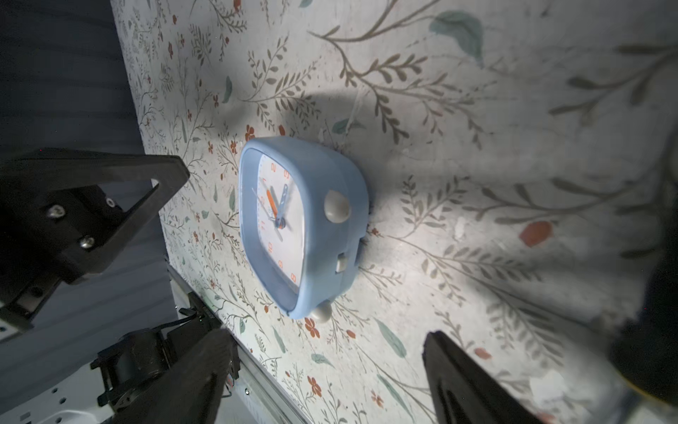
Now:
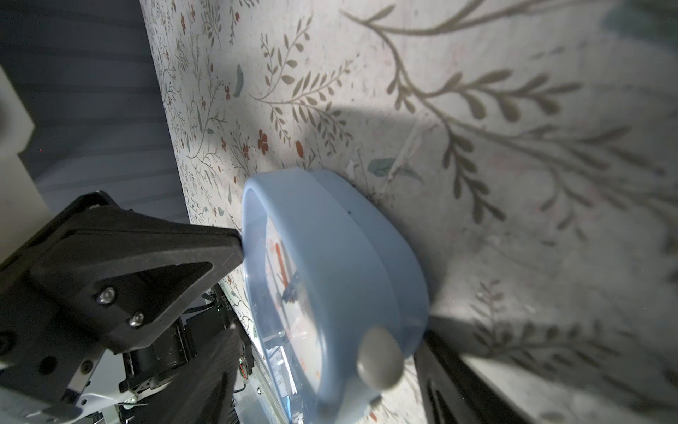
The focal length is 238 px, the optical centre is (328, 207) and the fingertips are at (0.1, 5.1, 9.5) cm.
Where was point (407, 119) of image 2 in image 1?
[353, 91]
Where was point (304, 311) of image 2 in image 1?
[291, 227]
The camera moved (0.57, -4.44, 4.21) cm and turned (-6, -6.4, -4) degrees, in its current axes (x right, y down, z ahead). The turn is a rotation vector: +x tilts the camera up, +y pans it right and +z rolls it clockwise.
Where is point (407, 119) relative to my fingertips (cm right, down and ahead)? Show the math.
Same point in image 1: (353, 91)
Lens distortion: small, but non-square pixels can throw off triangulation
Estimated depth ≈ 8.2 cm
Right of the camera = (x − centre x) × depth ÷ focal length = (407 − 328) × 8.2 ÷ 238 = 2.7 cm
Down from the camera = (y − centre y) × depth ÷ focal length = (119 − 207) × 8.2 ÷ 238 = -3.0 cm
From the fingertips = (right, down, depth) − fingertips = (2.7, -3.0, 8.2) − (0.1, 5.1, 9.5) = (2.6, -8.1, -1.3) cm
Would the fingertips close on that exact spot? no
